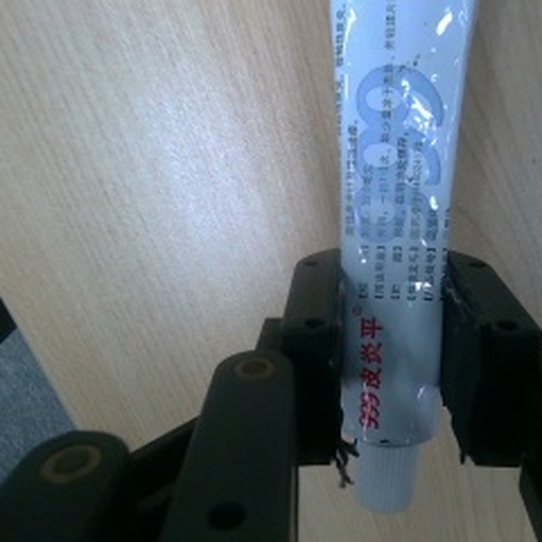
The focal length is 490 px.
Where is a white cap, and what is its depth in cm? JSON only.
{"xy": [385, 479], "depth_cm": 9.6}
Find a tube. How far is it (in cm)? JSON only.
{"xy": [403, 39], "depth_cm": 7.5}
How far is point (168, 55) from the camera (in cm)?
11.7
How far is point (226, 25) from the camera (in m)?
0.12
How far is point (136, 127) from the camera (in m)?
0.12
